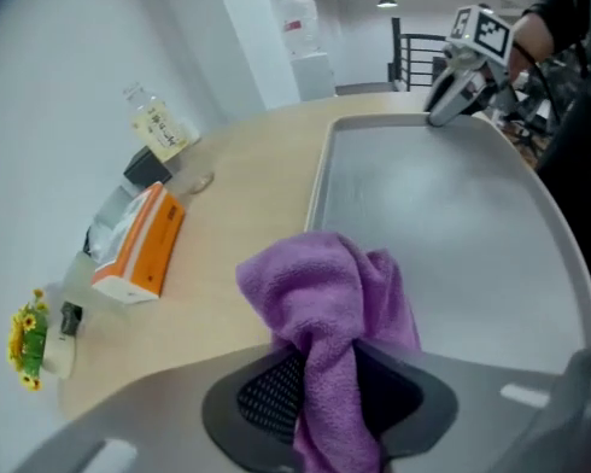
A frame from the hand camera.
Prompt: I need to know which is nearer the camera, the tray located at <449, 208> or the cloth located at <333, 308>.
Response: the cloth

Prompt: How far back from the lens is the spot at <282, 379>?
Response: 7.8 cm

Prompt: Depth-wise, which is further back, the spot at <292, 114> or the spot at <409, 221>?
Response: the spot at <292, 114>

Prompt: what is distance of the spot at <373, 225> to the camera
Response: 15.3 cm

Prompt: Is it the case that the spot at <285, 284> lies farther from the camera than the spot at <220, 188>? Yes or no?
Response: no

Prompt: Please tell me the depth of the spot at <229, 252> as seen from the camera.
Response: 21.2 cm

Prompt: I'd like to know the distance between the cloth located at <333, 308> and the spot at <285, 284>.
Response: 3.1 cm

